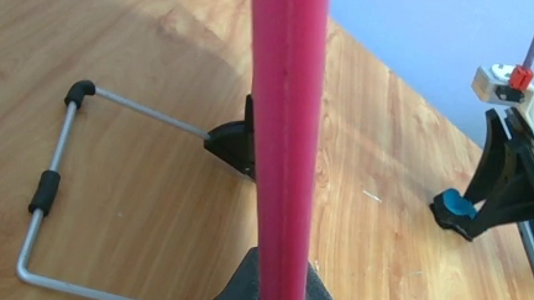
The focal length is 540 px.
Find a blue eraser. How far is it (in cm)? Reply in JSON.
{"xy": [454, 203], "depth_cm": 62.2}
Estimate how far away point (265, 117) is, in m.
0.063
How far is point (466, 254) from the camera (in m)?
0.618
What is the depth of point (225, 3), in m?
0.603
